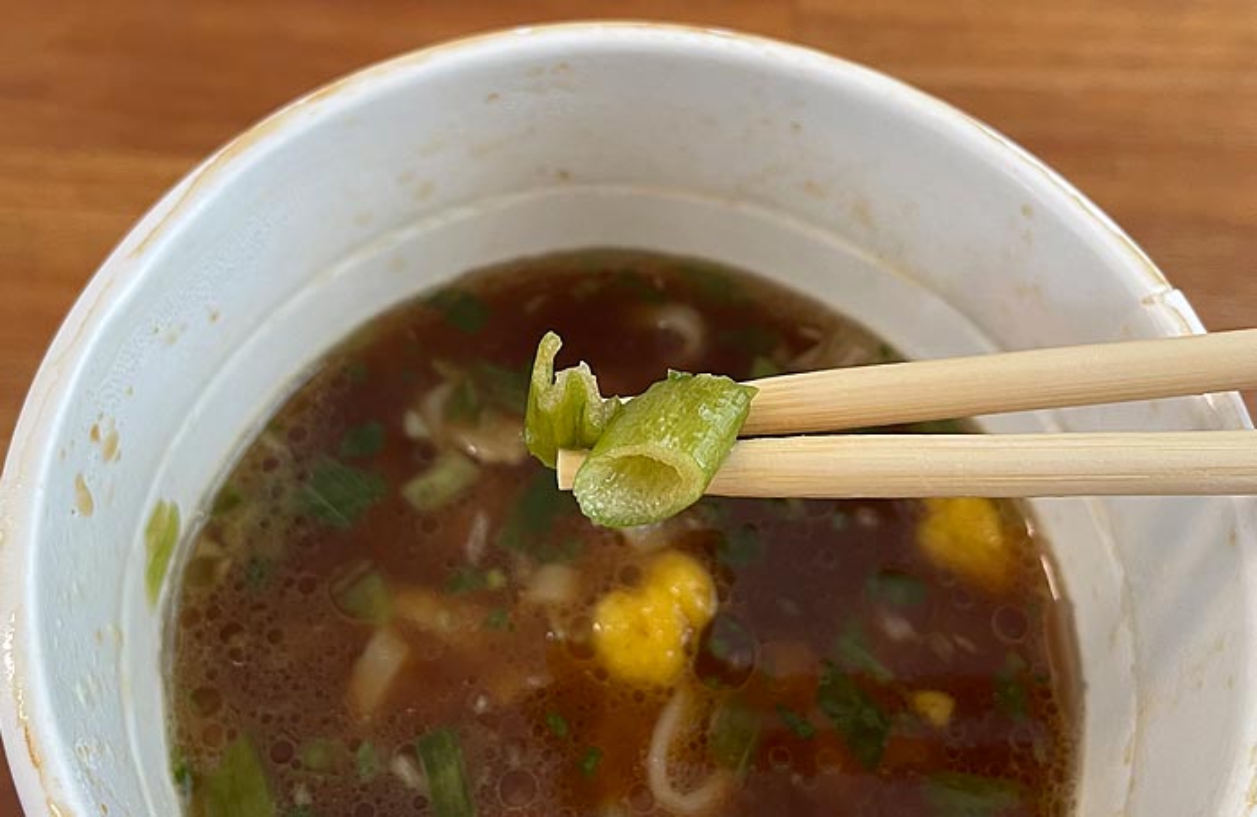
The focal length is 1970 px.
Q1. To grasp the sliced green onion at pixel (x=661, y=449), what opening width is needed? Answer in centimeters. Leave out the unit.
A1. 0.9

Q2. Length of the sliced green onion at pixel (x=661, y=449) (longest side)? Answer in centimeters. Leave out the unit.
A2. 1.5

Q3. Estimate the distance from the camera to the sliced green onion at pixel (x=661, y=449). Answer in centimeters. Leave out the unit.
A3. 14.6

